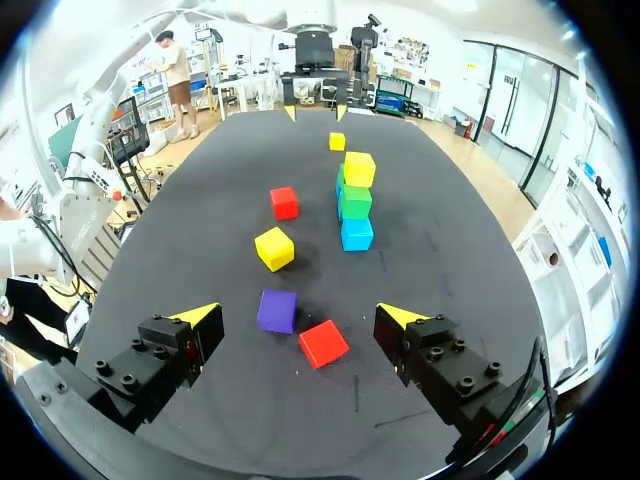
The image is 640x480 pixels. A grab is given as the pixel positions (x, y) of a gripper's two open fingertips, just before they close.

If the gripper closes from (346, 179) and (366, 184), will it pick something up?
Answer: No

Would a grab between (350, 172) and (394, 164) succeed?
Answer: No

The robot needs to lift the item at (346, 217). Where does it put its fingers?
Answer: [[329, 179], [383, 187]]

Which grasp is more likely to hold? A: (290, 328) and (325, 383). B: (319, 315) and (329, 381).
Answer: B

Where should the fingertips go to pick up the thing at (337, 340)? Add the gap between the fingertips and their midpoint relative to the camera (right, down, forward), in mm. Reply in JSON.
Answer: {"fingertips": [[294, 362], [347, 334]], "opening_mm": 54, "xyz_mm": [14, 103, 167]}

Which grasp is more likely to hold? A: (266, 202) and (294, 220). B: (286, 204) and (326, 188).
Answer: A

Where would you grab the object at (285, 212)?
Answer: [[265, 212], [301, 204]]

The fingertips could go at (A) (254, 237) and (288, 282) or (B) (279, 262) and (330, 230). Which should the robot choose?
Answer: A

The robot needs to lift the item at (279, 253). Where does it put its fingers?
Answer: [[255, 266], [294, 243]]

